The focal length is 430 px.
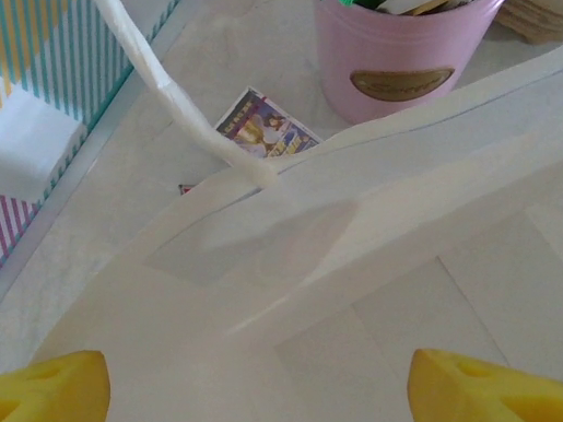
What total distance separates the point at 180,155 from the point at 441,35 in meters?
0.228

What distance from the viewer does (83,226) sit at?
1.207 ft

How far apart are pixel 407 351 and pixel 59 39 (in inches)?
13.81

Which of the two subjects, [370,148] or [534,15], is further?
[534,15]

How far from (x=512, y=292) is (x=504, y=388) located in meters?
0.270

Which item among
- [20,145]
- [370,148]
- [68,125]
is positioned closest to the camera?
[370,148]

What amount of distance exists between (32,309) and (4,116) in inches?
6.61

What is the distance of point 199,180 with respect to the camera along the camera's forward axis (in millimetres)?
356

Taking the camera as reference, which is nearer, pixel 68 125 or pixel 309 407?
pixel 309 407

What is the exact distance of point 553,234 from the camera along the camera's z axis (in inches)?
12.34

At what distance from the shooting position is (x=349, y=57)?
243 mm

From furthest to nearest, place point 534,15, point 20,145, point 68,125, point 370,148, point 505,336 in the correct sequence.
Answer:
point 68,125, point 20,145, point 505,336, point 534,15, point 370,148

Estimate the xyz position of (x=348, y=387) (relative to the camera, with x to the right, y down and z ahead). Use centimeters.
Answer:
(4.9, 13.0, 31.7)

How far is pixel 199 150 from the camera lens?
14.18 inches

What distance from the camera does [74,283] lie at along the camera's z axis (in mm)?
360

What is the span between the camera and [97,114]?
0.395 meters

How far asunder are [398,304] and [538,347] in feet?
0.313

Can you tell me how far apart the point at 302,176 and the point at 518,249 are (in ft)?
0.847

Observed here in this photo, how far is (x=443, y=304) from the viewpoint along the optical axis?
31.7 cm

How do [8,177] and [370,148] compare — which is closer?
[370,148]

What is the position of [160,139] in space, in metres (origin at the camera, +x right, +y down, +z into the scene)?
(-0.106, -0.063, 0.369)

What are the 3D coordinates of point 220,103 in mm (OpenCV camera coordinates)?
(-53, -92, 365)

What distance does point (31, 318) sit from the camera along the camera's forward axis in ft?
1.188
